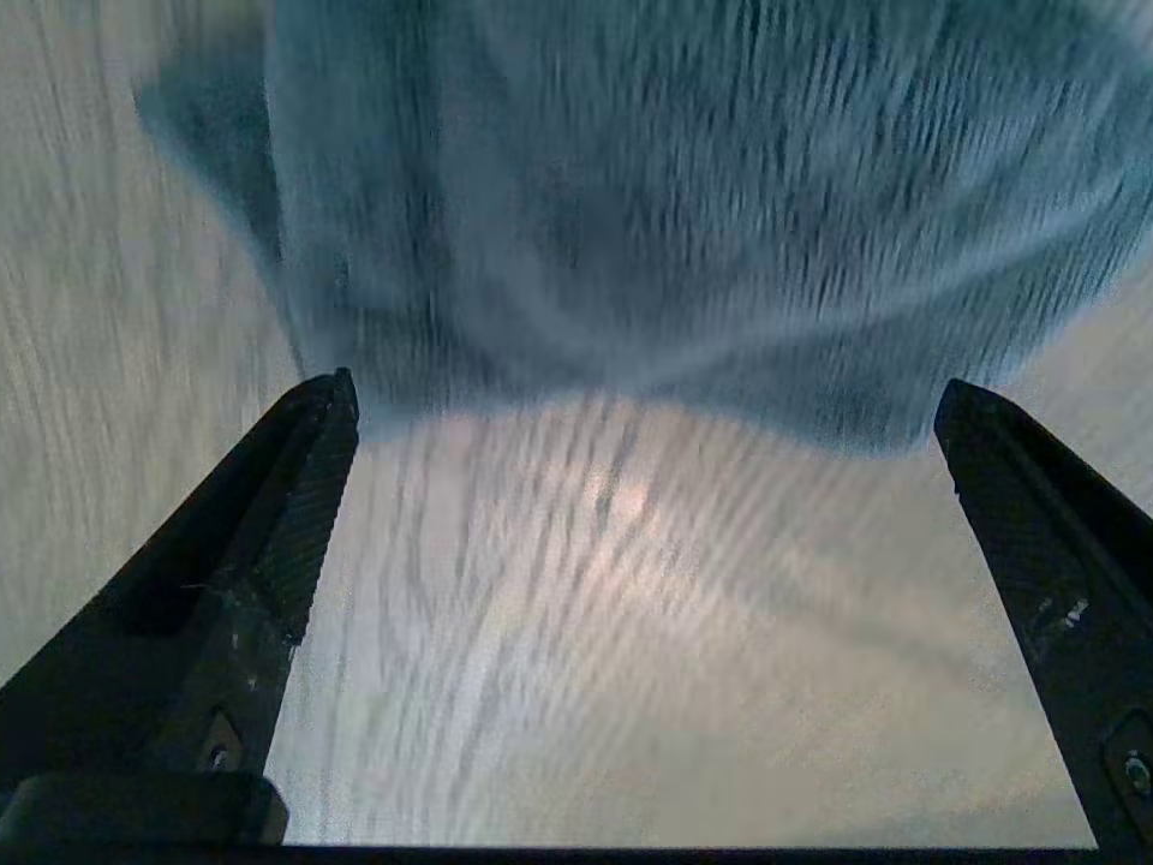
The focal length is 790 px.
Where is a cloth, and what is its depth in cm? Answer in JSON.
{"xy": [762, 212], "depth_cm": 14.4}
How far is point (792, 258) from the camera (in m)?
0.15
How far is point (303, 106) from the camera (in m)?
0.14
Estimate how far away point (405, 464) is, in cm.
21.1
